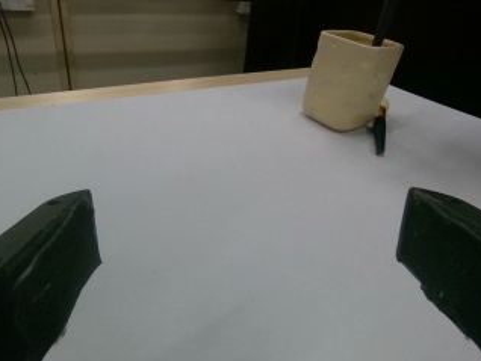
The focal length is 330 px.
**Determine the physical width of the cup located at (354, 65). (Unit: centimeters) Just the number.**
9.5

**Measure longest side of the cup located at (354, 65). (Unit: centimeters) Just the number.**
13.6

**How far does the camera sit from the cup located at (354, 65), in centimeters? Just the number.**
37.6

